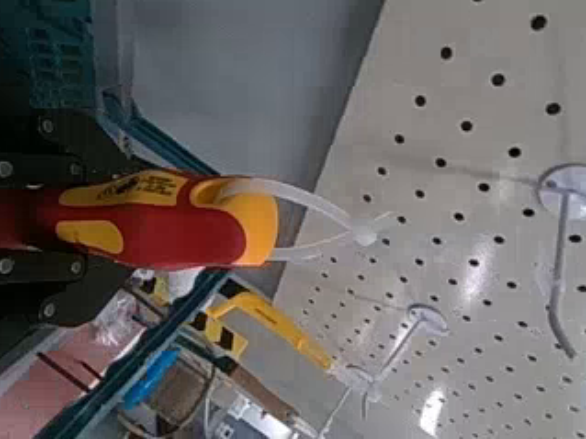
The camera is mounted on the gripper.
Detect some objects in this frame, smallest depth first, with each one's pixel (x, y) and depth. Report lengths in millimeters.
1. yellow tool: [261, 311], 319 mm
2. white pegboard hook: [423, 315], 340 mm

